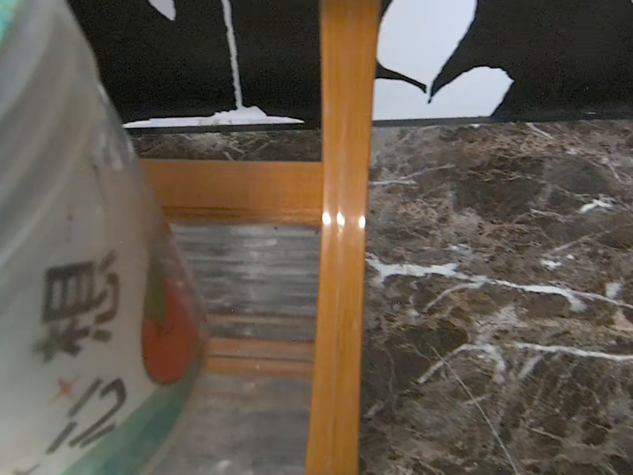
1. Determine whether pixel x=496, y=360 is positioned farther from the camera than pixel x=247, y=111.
No
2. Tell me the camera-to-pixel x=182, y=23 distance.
380 millimeters
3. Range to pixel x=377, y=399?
265 millimeters
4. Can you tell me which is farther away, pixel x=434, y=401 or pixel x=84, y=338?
Pixel x=434, y=401
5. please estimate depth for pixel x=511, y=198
353 millimeters
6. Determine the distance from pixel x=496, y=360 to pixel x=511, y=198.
133 millimeters
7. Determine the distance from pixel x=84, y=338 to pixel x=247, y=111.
395 millimeters
